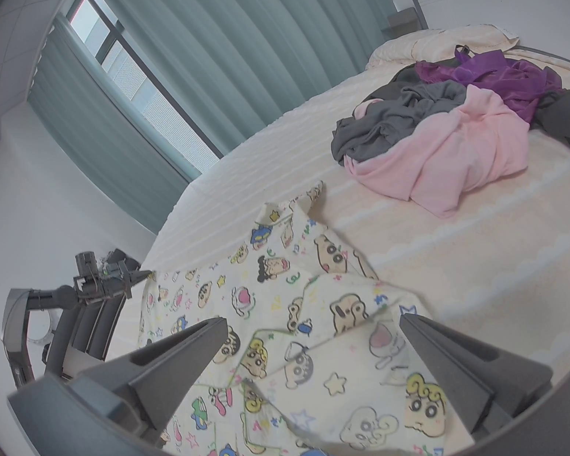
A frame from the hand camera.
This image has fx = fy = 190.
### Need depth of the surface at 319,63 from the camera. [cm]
Estimated at 105.1 cm.

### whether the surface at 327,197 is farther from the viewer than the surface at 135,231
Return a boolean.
false

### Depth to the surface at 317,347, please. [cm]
It's about 17.7 cm away.

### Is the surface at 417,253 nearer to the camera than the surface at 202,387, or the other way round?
The surface at 417,253.

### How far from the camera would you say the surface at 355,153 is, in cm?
Depth: 27.1 cm.

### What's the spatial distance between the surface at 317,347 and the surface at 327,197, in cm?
Roughly 23.1 cm.

